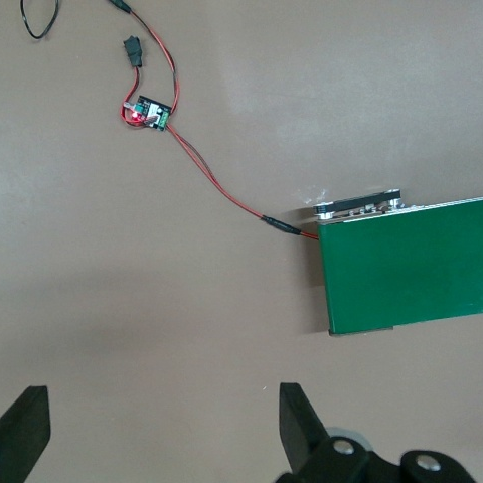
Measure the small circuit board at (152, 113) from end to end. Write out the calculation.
Real size ≈ 4.9 cm
Edge pixels: (135, 105), (167, 120)
Size in the image = √((167 - 135)² + (120 - 105)²) = 35 px
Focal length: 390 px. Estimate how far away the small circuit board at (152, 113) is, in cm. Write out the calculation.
Depth = focal length · real size / size in the image = 390 · 4.9 / 35 = 54.6 cm
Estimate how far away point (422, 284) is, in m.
0.500
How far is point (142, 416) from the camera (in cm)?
62.7
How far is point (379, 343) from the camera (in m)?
0.591
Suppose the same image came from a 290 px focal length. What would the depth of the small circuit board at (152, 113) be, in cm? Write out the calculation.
Depth = focal length · real size / size in the image = 290 · 4.9 / 35 = 40.6 cm
